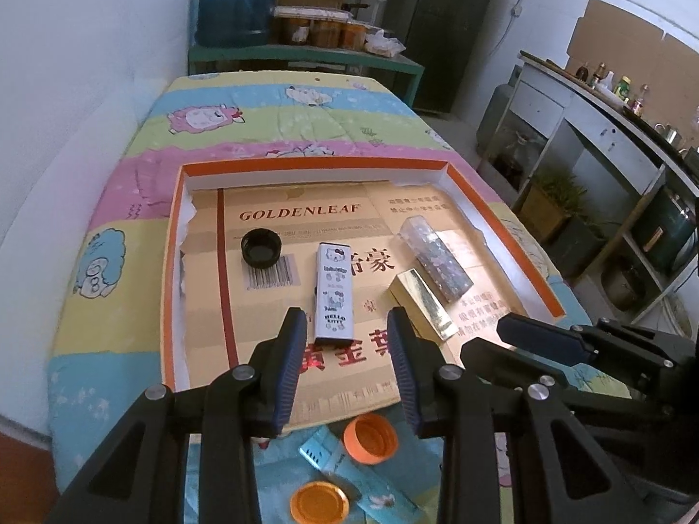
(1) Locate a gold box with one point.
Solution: (423, 305)
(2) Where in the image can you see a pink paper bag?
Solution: Pink paper bag not visible
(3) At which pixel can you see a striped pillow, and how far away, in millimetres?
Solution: No striped pillow in this image
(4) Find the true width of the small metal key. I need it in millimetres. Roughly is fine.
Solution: Not in this picture
